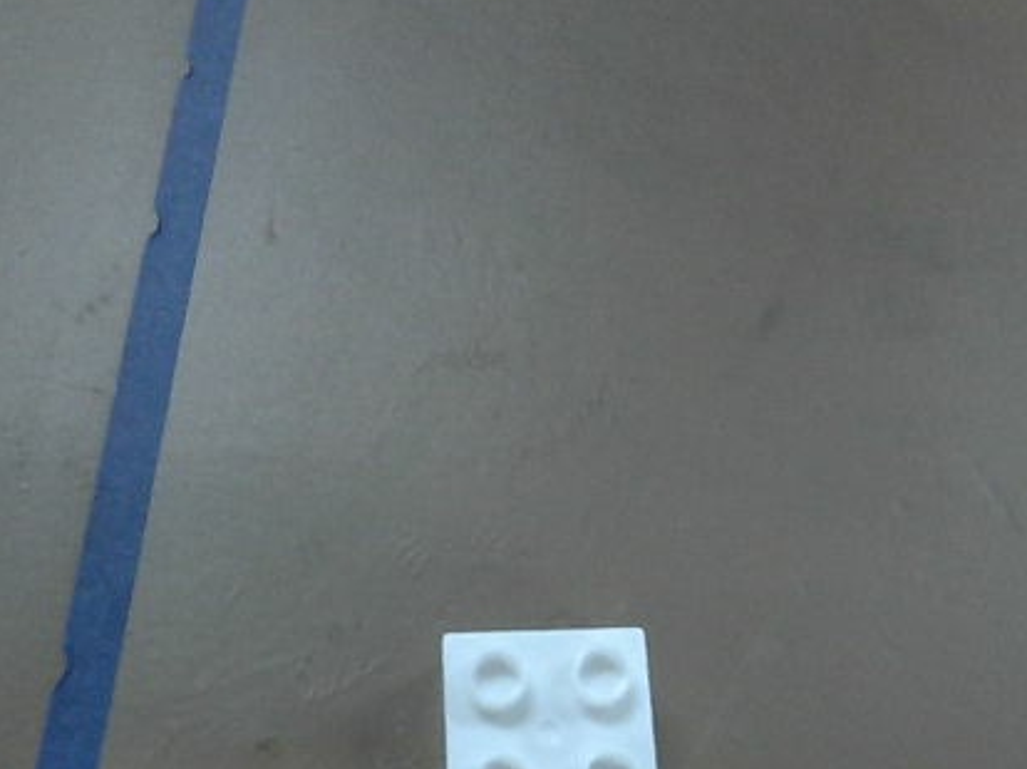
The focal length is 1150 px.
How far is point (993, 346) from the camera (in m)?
0.220
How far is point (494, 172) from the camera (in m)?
0.226
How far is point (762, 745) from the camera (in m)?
0.194
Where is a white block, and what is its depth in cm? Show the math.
Position in the image: (551, 765)
Edges: (447, 743), (653, 734)
Apparent size = sqrt((653 - 447)^2 + (743 - 734)^2) = 206 px
Actual size: about 3.1 cm
Depth = focal length * actual size / apparent size = 1150 * 3.1 / 206 = 17.3 cm
